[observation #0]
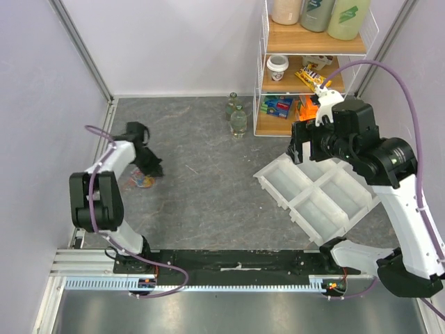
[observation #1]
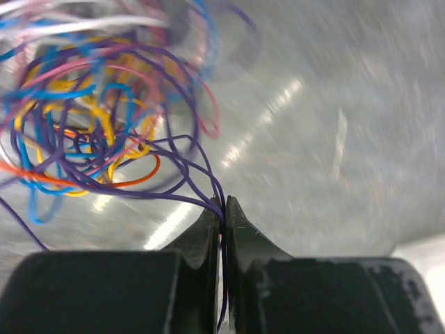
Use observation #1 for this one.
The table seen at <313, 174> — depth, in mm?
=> 226
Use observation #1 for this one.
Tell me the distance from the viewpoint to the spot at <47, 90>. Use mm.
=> 127
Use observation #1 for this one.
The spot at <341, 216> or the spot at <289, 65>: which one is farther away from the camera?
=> spot at <341, 216>
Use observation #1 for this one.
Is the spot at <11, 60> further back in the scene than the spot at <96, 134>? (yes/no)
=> No
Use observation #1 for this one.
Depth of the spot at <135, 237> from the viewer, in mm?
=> 222
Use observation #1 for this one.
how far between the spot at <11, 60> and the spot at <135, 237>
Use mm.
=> 149
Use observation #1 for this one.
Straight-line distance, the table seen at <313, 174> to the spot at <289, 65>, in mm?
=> 103
